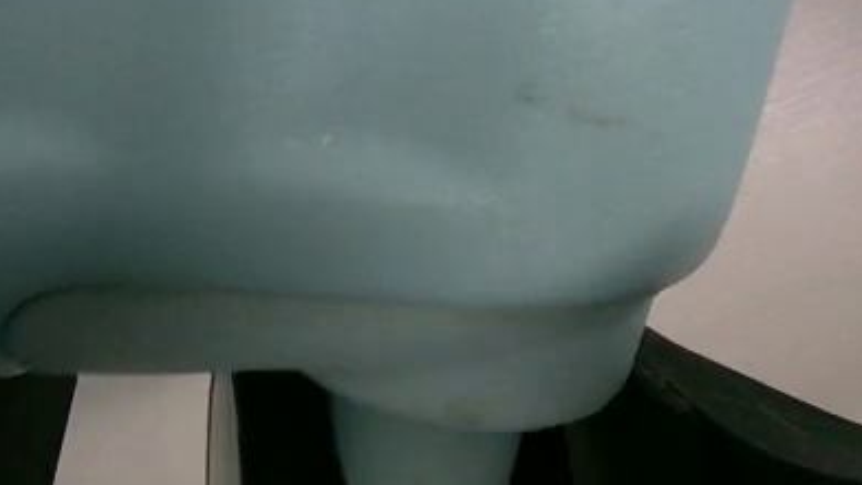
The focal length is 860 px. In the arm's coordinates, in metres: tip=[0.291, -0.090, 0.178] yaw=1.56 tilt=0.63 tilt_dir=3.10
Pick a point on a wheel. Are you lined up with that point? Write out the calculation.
Wheel: pixel (272, 466)
Where the gripper would land if it went straight down: (316, 289)
Error right in the picture: about -0.005 m
Error up in the picture: about -0.004 m
Picture right, in the arm's axes = (cos(yaw), sin(yaw)) = (cos(1.56), sin(1.56)) = (0.011, 1.000)
Picture up, in the arm's axes = (-sin(yaw), cos(yaw)) = (-1.000, 0.011)
Move = error right * picture right + error up * picture up = -0.005 * (0.011, 1.000) + (-0.004) * (-1.000, 0.011) = (0.004, -0.005) m
Goal = tip + move = (0.291, -0.090) + (0.004, -0.005) = (0.295, -0.095) m
Distance to move = sqrt(0.004^2 + (-0.005)^2) = 0.006 m
Lined up (within 0.02 m)? 0.006 < 0.02, so yes
